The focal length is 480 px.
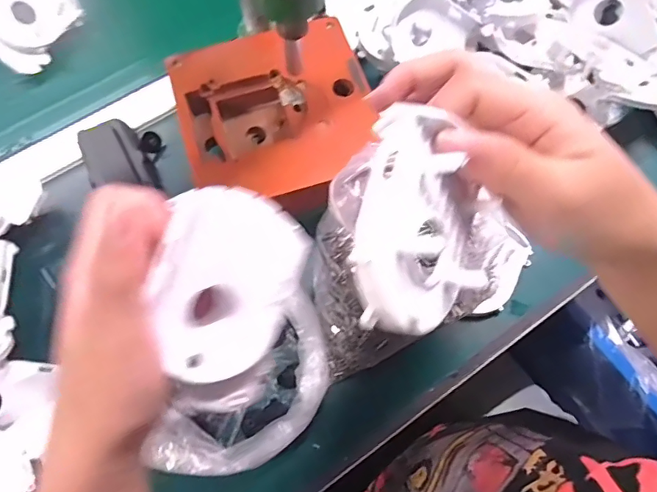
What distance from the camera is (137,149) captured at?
42.3cm

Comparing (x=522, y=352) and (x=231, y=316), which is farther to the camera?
(x=522, y=352)

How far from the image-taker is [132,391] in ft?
0.629

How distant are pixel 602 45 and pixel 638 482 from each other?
1.280ft

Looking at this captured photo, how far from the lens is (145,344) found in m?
0.191

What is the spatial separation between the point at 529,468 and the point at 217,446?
0.661 feet

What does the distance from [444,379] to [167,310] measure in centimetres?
24.0

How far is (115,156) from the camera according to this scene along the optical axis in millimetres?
413

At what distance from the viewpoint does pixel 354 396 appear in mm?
373

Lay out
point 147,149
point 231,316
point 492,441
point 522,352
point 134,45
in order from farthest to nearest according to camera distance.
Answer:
point 134,45
point 522,352
point 147,149
point 492,441
point 231,316

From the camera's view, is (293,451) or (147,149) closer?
(293,451)

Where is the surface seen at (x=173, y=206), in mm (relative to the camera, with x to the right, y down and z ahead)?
(-67, -17, 207)

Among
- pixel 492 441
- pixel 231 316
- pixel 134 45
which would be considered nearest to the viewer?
pixel 231 316

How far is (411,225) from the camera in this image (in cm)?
17.9

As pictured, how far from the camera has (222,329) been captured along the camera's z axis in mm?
232

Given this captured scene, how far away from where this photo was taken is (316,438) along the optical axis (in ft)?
1.175

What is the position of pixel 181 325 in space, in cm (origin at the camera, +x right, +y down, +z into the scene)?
(-6.8, 3.7, 22.2)

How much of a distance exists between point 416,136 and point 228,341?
0.130 meters

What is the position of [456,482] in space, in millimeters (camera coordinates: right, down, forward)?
(85, 157, 319)

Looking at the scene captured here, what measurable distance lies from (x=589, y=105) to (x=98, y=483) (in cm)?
46.7

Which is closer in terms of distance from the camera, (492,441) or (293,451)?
(492,441)

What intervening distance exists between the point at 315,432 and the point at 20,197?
1.015 ft

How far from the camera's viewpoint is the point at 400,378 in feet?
1.238
